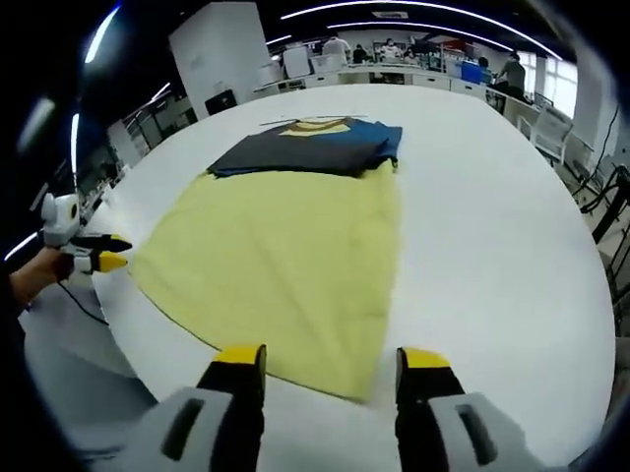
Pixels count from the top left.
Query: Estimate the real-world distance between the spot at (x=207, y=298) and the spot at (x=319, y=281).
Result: about 4.1 in
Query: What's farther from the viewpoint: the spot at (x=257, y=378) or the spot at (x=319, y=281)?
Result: the spot at (x=319, y=281)
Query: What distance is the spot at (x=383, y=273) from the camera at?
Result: about 5.9 in
